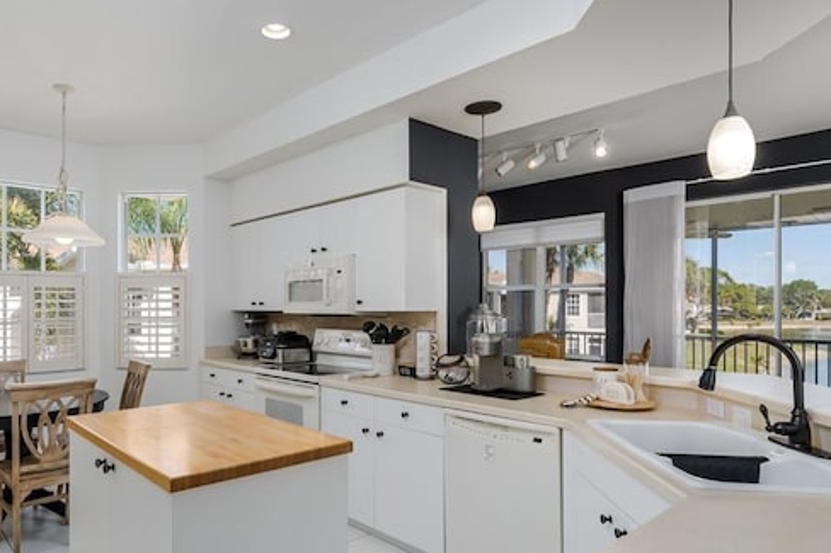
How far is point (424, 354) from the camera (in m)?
3.615
